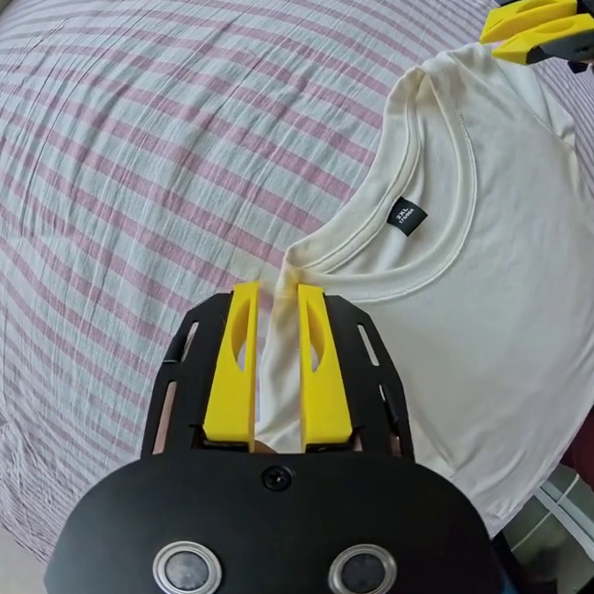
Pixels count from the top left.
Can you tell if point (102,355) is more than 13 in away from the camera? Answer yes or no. No
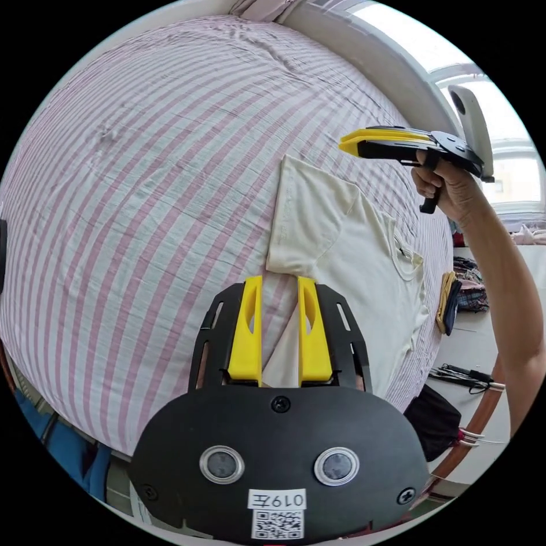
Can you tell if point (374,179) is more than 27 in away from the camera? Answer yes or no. No
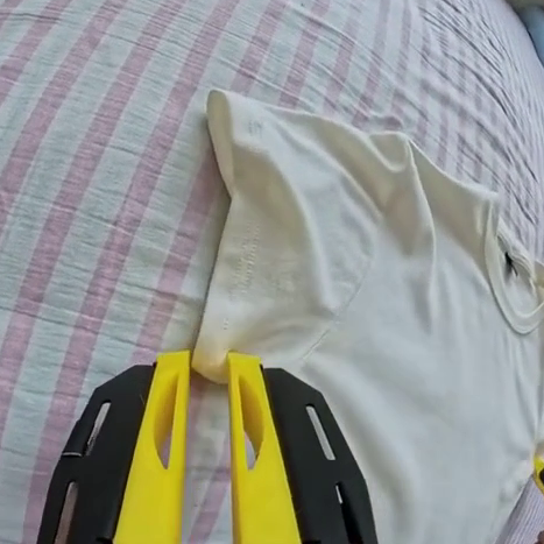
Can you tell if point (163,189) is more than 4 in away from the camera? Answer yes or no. Yes
